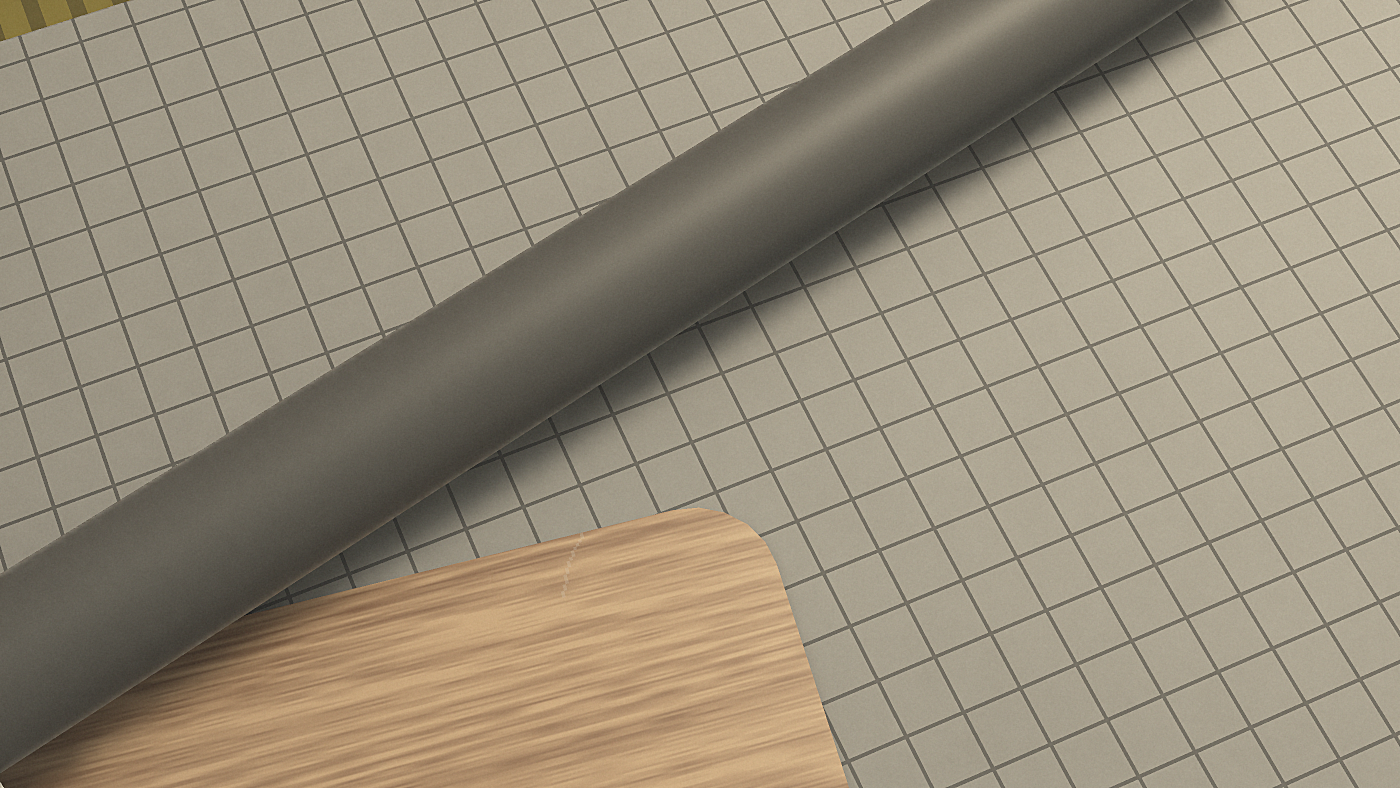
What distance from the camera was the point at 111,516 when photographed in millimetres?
312

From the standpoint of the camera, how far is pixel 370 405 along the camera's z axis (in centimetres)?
31.9

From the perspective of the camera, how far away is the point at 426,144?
1.228ft

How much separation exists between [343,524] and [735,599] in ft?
0.206

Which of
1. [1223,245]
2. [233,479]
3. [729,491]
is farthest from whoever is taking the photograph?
[1223,245]

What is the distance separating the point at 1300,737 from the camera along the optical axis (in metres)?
0.325

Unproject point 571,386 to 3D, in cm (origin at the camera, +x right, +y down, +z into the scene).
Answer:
(-2.0, -0.1, 33.3)

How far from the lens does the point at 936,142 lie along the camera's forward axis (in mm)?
355

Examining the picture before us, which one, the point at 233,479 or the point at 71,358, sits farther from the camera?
the point at 71,358

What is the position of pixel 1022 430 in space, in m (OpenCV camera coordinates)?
(0.054, 0.006, 0.349)

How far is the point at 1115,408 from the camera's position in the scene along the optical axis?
1.153ft

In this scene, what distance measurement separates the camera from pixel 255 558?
0.313 m

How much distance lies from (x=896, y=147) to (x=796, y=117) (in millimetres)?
18

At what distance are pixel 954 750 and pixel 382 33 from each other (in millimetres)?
168

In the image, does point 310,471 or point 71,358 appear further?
point 71,358

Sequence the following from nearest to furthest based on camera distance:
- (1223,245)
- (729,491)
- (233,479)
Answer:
1. (233,479)
2. (729,491)
3. (1223,245)

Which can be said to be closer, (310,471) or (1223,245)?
(310,471)

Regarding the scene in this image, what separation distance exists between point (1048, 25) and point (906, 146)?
0.112 feet

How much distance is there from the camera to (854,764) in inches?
12.64

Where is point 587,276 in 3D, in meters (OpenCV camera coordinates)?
(-0.018, -0.019, 0.331)

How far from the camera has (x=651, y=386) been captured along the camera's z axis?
13.85 inches

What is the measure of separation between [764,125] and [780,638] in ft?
0.277

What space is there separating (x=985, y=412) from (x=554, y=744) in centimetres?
9.1
